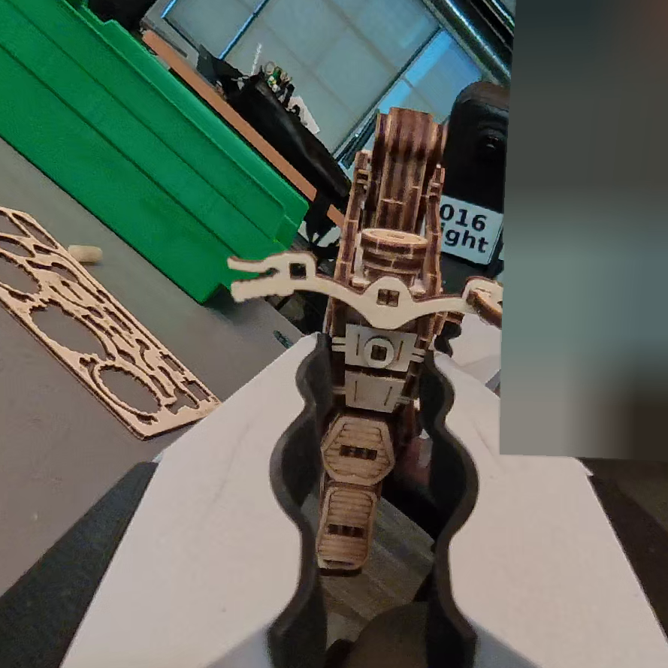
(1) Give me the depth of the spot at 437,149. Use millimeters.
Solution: 136mm
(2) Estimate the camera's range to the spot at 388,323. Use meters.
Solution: 0.128m
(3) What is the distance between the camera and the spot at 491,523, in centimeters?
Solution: 8.0cm
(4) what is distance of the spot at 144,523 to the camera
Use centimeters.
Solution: 8.4cm
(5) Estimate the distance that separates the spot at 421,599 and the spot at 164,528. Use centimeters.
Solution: 27.8cm
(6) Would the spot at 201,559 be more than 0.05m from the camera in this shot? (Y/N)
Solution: Y
